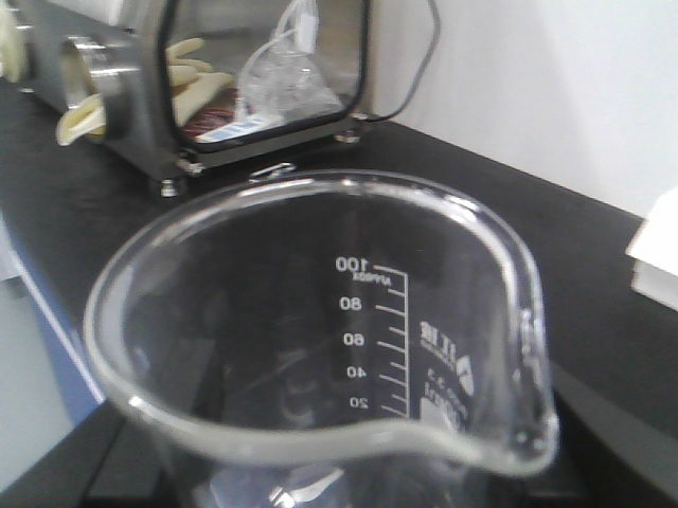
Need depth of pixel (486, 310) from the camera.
106 millimeters
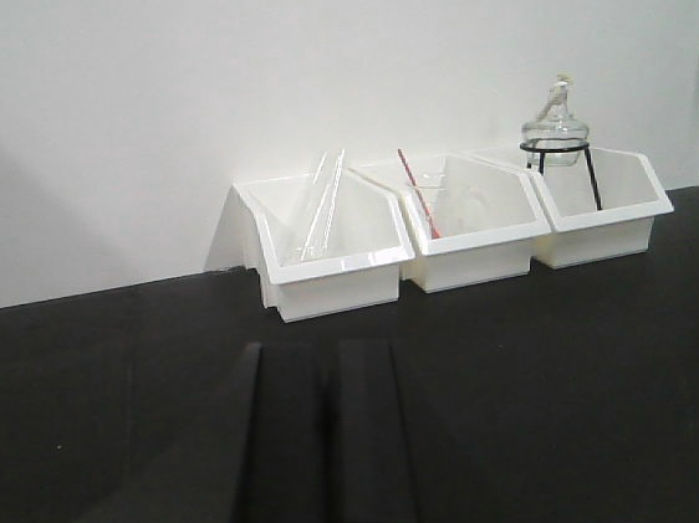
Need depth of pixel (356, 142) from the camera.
820 millimeters
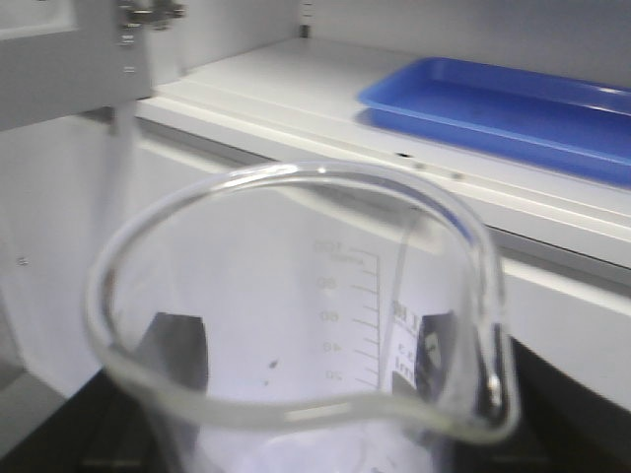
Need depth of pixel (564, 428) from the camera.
69 millimeters
